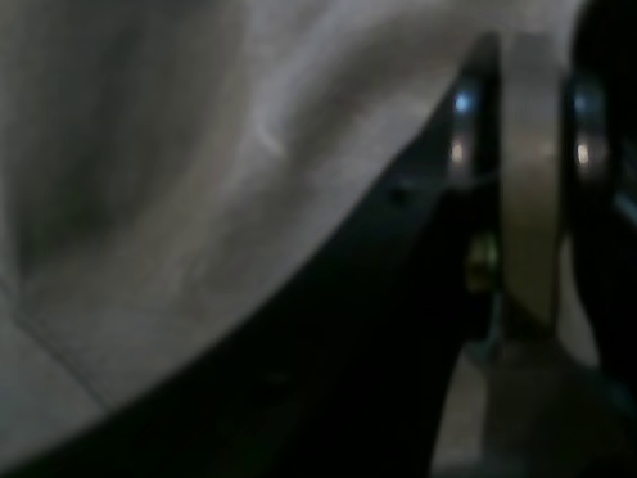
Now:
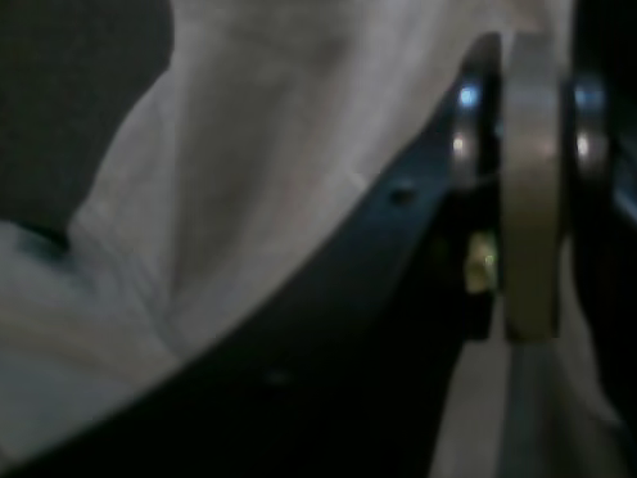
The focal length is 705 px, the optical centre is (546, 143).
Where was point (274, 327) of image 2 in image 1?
on the gripper
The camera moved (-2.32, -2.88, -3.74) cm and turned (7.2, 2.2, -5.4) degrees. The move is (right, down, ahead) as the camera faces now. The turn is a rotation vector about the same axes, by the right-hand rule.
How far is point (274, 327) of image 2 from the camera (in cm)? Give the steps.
Match in image 1: it moves with the camera, so can't triangulate
Estimated depth ≈ 6.4 cm
